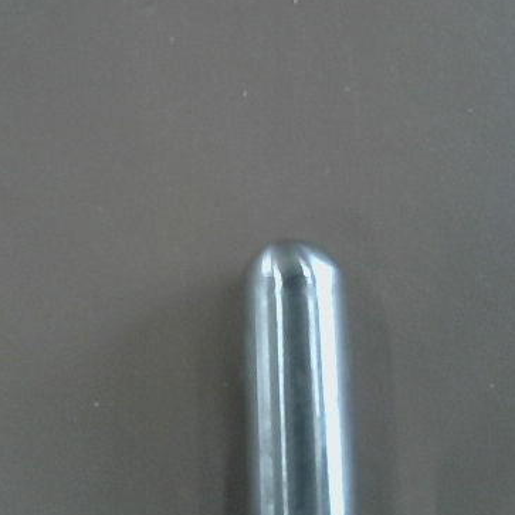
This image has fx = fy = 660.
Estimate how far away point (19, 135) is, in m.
0.170
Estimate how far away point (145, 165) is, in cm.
16.9
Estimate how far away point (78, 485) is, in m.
0.160
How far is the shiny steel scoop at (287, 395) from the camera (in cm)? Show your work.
Real span ≈ 2.3 cm
Endpoints: (247, 397), (348, 393)
Apparent span = √((348 − 247)² + (397 − 393)²) = 101 px
Depth = focal length × real span ÷ apparent span = 660 × 2.3 ÷ 101 = 15.0 cm
